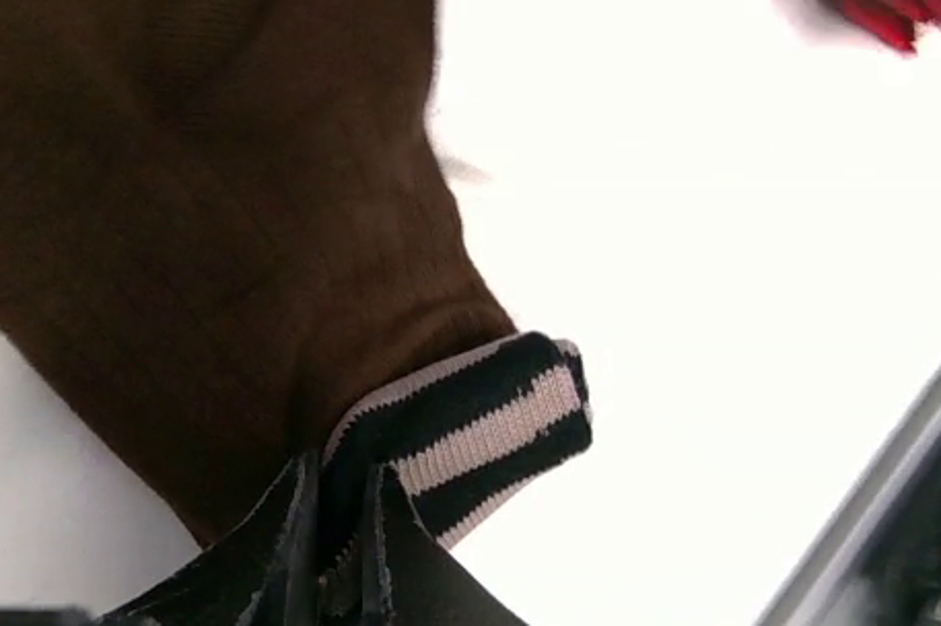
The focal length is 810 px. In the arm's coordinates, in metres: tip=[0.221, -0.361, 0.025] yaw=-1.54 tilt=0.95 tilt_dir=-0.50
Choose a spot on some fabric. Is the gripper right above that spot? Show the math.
Fabric: pixel (128, 106)
Going straight down, the gripper lands at: (310, 466)
Offset right in the picture ≈ -0.037 m
Offset up in the picture ≈ 0.064 m
Picture right, in the arm's axes = (cos(yaw), sin(yaw)) = (cos(-1.54), sin(-1.54)) = (0.031, -1.000)
Picture up, in the arm's axes = (-sin(yaw), cos(yaw)) = (1.000, 0.031)
Move = offset right × picture right + offset up × picture up = -0.037 × (0.031, -1.000) + 0.064 × (1.000, 0.031) = (0.063, 0.039) m
New position = tip + move = (0.221, -0.361) + (0.063, 0.039) = (0.284, -0.322) m
Distance to move = √(0.063² + 0.039²) = 0.074 m
Lined up (within 0.02 m)? 0.074 ≥ 0.02, so no
